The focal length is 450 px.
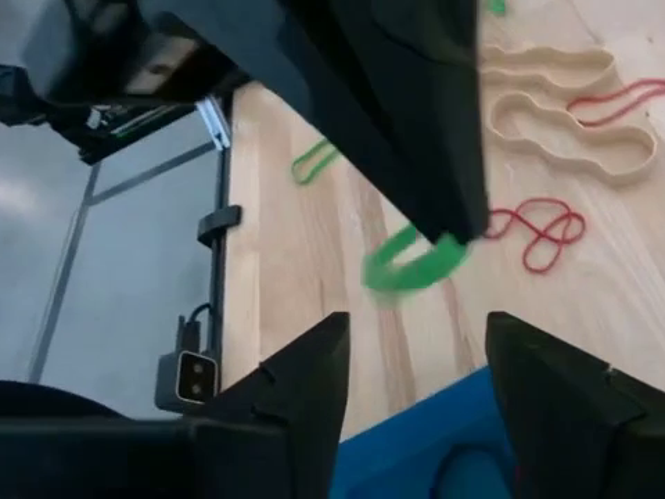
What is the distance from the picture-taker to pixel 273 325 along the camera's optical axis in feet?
1.39

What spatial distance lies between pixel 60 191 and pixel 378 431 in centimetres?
279.6

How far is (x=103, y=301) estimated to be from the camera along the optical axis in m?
1.95

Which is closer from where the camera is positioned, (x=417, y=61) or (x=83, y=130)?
(x=417, y=61)

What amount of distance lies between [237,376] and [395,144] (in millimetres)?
370

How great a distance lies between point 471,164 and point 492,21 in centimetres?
47.5

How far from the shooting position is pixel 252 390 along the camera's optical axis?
0.220 ft

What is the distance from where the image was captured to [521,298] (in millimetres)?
322

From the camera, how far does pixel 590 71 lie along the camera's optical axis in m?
0.38

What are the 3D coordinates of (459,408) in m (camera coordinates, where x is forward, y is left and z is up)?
(0.283, -0.083, -0.103)

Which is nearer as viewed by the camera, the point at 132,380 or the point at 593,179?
the point at 593,179

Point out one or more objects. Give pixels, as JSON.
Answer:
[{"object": "green band", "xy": [417, 265]}]

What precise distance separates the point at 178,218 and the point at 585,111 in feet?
6.00

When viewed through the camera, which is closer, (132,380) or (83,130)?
(83,130)

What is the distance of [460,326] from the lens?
33.6 centimetres

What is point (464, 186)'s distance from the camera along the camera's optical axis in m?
0.08

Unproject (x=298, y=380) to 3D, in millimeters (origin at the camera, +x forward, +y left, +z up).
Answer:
(69, 5, -20)

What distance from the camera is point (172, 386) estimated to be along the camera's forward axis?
379mm
